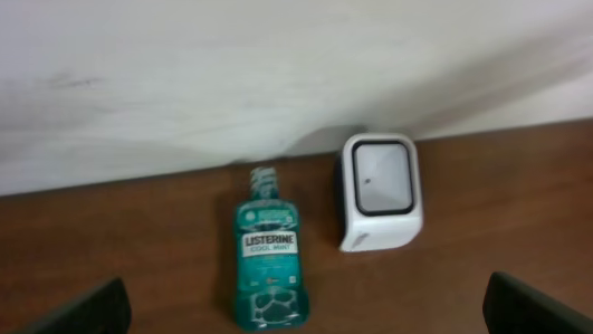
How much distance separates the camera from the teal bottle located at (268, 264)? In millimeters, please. The camera is 381 mm from the teal bottle located at (268, 264).
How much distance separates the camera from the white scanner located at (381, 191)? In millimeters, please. The camera is 407 mm from the white scanner located at (381, 191).
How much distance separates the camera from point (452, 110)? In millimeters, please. The camera is 486 mm from point (452, 110).
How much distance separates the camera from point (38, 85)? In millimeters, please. The camera is 287 mm from point (38, 85).
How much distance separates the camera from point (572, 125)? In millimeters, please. The camera is 610 mm from point (572, 125).
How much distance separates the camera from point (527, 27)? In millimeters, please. The camera is 366 mm from point (527, 27).
